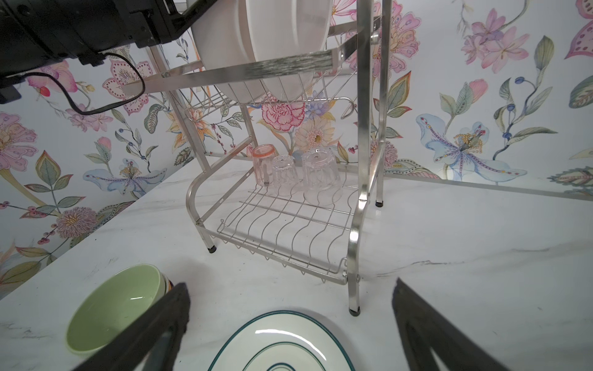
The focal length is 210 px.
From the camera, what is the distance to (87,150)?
61.7 centimetres

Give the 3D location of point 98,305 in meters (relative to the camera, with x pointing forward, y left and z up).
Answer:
(0.312, 0.286, -0.183)

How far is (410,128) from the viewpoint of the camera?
0.514m

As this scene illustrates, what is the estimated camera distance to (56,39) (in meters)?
0.149

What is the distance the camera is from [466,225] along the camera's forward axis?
390 mm

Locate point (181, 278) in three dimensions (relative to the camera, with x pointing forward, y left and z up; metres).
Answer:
(0.420, 0.216, -0.195)

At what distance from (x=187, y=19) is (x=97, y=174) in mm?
693

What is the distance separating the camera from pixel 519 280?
0.997 feet

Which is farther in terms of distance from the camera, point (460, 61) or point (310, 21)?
point (460, 61)

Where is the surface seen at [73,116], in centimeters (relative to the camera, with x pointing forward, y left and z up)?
(58.1, 60.3, 15.4)

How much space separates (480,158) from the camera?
0.476 m

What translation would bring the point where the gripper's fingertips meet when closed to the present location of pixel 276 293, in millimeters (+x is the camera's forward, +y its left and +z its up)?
(265, 19, -141)

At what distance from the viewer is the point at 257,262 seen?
0.414 m

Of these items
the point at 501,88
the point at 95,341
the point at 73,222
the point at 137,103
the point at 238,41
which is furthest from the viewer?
the point at 137,103

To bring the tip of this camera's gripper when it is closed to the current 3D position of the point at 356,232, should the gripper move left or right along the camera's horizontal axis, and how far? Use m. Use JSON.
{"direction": "right", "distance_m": 0.084}

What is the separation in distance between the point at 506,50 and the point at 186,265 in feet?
2.379

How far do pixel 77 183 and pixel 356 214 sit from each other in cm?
78.2

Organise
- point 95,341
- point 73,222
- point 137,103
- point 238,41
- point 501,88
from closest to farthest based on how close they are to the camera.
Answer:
point 238,41 < point 95,341 < point 501,88 < point 73,222 < point 137,103

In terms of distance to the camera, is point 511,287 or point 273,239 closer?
point 511,287

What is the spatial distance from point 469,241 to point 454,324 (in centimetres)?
15.0

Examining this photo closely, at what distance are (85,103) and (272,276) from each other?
0.705 metres

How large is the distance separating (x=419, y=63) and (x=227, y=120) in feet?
2.001

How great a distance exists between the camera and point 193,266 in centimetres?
43.7

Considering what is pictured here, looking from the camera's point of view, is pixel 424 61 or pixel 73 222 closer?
pixel 424 61

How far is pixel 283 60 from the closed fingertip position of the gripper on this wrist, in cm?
14.5

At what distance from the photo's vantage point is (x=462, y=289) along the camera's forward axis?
12.19 inches

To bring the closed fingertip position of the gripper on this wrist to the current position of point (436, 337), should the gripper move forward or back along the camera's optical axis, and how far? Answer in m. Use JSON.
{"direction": "back", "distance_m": 0.027}
